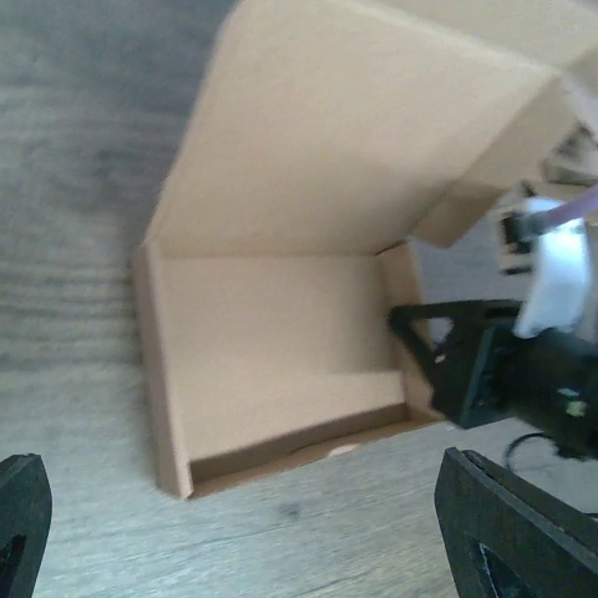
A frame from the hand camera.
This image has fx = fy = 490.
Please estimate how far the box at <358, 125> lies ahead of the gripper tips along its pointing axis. about 0.178 m
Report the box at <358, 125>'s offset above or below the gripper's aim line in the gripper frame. 0.051 m up
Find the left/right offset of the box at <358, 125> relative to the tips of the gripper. 0.056 m to the right
